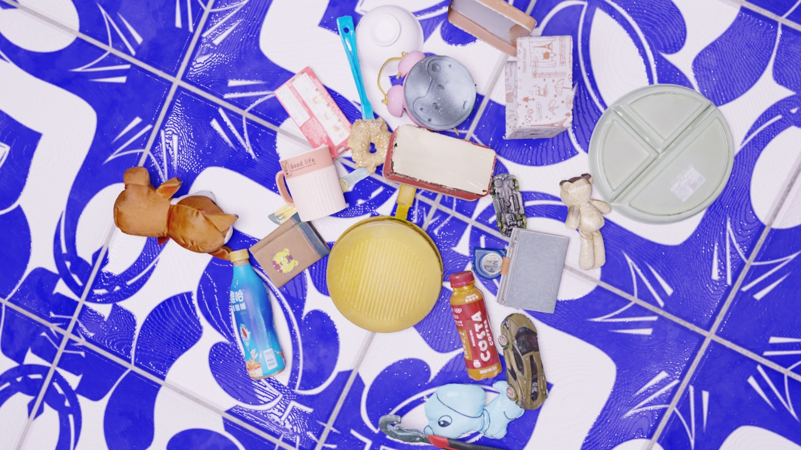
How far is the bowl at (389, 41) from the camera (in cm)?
93.4
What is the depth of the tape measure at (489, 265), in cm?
95.7
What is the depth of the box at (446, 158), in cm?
90.3
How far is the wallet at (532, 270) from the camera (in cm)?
94.1
